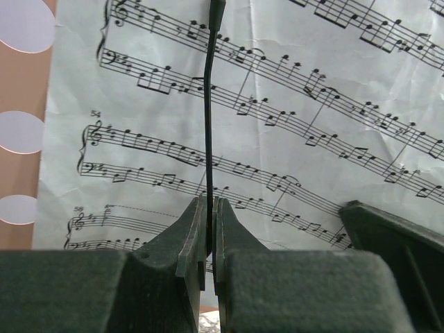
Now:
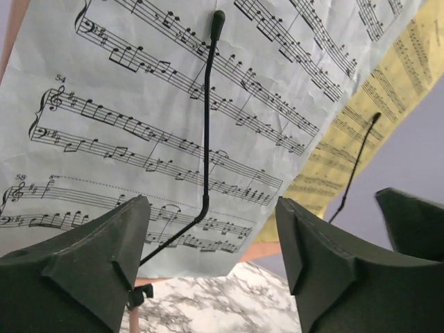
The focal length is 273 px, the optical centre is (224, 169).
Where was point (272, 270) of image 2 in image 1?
hidden
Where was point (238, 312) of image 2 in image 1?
out of view
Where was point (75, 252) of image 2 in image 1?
on the gripper
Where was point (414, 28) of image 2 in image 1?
out of view
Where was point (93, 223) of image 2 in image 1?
on the gripper
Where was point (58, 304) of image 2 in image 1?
on the gripper
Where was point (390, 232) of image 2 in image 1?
out of view
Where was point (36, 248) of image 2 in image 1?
on the gripper
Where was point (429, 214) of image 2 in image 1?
out of view
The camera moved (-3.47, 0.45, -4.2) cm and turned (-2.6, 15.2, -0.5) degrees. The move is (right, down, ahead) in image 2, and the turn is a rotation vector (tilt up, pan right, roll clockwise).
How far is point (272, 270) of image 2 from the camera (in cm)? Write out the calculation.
In image 1: hidden, so can't triangulate
Depth: about 103.0 cm
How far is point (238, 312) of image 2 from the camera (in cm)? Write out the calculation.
In image 1: out of view, so can't triangulate
Depth: about 80.1 cm
